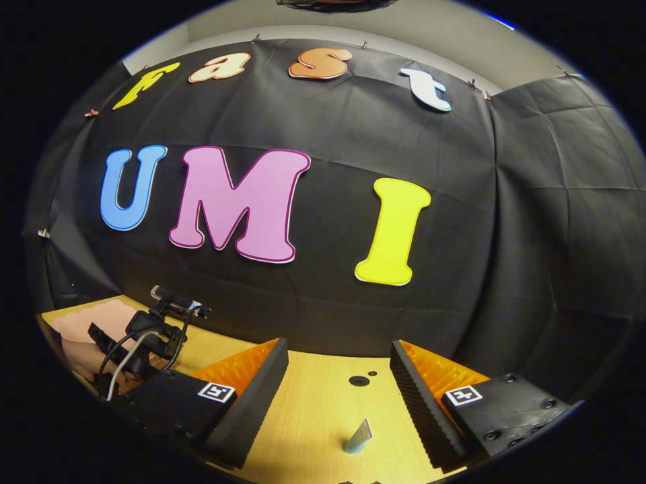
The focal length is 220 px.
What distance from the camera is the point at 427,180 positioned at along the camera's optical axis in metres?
0.535

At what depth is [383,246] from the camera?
1.716ft

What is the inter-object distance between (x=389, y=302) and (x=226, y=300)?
0.452 meters

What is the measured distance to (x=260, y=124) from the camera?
1.592ft

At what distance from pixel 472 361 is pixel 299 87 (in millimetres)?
1130

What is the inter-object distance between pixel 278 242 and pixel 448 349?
68.5cm

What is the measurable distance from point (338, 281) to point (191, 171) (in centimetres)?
50.9

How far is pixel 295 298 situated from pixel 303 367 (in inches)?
9.01

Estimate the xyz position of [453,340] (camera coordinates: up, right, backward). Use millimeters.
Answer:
(-382, 437, -567)

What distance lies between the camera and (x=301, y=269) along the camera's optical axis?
520 millimetres

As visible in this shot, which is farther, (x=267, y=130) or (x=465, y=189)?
(x=465, y=189)

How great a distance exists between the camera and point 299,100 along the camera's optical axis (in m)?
0.499

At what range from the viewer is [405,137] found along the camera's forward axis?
1.744 feet

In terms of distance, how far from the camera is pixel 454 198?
54.6 centimetres

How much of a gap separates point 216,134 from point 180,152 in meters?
0.119

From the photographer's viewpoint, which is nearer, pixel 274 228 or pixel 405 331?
pixel 274 228

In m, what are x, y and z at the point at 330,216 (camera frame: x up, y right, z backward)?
(0.070, 0.016, -0.508)

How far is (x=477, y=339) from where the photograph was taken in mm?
494

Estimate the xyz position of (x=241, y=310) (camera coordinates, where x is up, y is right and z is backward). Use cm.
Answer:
(-21.3, -22.9, -54.7)

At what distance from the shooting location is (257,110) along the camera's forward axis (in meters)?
0.485

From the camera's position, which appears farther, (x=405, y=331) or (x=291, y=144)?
(x=405, y=331)
